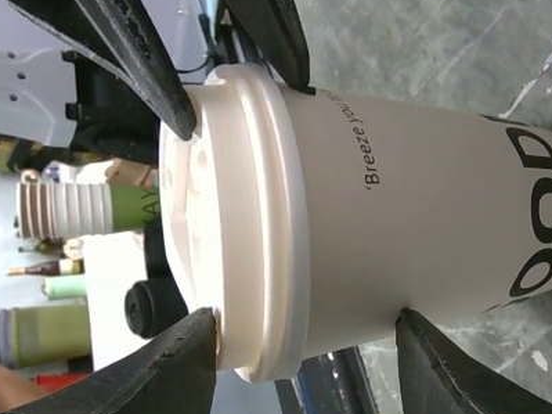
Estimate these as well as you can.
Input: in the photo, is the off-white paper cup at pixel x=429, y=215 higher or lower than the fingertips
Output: Higher.
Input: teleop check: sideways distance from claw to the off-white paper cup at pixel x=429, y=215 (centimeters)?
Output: 3.1 cm right.
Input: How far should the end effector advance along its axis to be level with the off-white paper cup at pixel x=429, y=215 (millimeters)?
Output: Approx. 16 mm.
